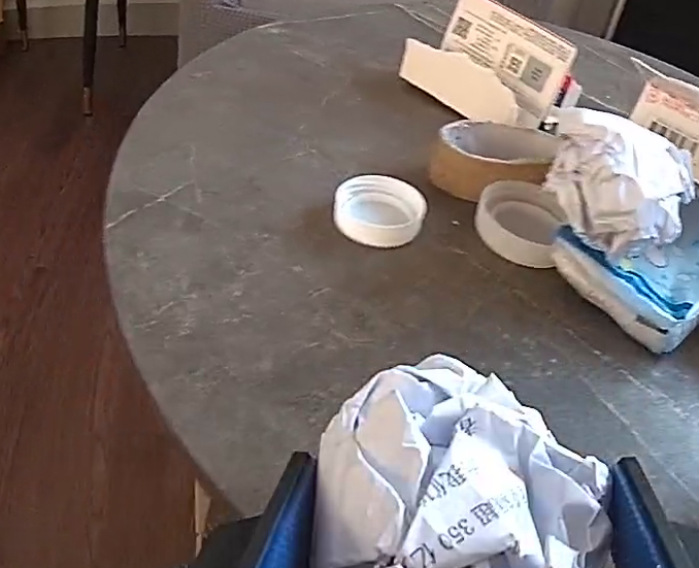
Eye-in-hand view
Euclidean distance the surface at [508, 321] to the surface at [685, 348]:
7 cm
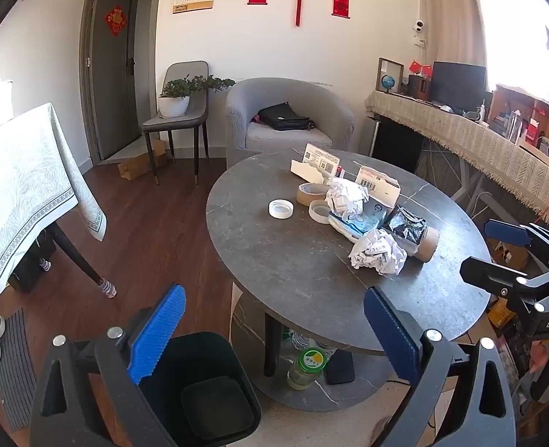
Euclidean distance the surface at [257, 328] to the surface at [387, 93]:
174 cm
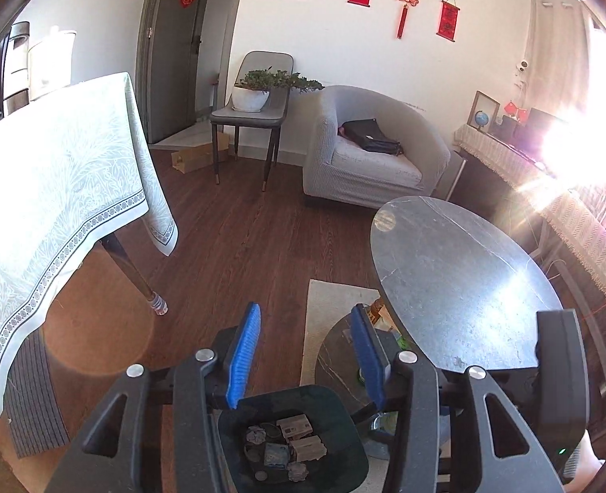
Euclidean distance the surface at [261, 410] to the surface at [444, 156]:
126 cm
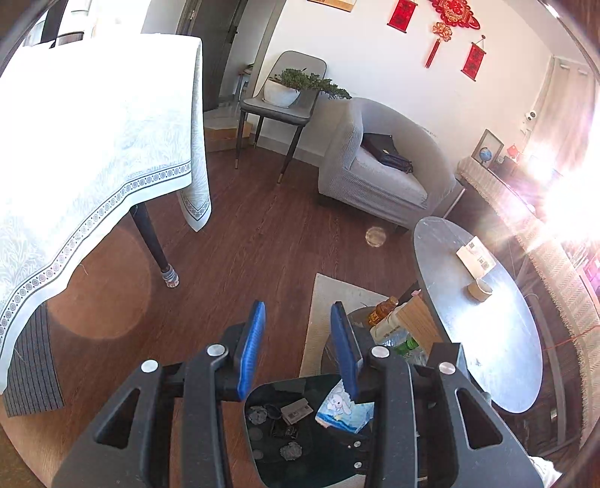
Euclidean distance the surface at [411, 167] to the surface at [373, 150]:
26 cm
